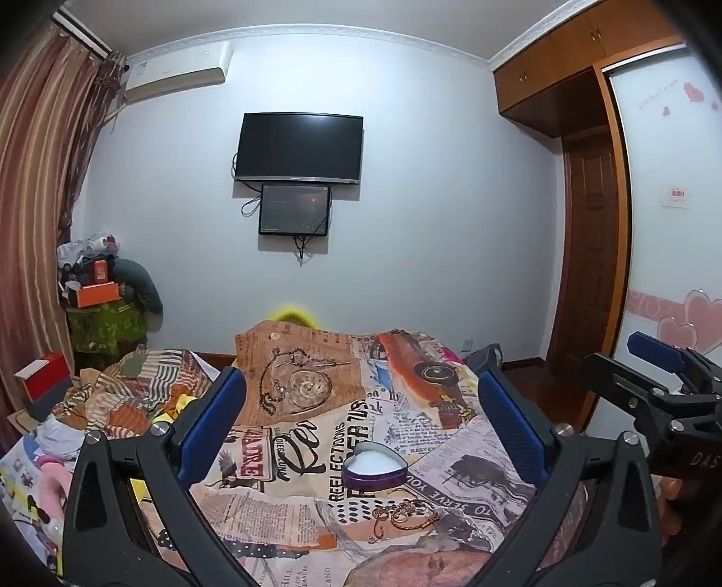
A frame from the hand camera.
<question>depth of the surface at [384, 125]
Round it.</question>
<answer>About 5ft from the camera.</answer>
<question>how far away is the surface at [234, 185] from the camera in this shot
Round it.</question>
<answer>Looks like 5ft.</answer>
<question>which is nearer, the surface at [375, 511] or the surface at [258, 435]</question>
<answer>The surface at [375, 511] is closer to the camera.</answer>
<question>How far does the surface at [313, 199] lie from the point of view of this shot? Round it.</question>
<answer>Somewhere near 5ft.</answer>
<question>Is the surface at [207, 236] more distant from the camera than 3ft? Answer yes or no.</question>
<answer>Yes</answer>
